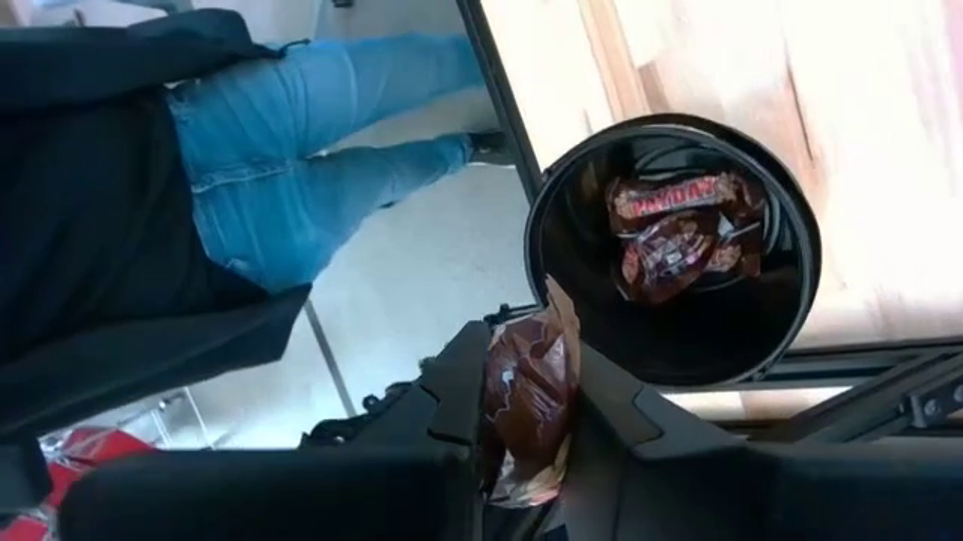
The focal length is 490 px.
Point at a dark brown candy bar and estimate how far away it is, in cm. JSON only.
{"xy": [670, 253], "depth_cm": 31.3}
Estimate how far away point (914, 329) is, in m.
0.294
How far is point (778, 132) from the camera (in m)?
0.300
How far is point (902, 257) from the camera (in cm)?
28.6
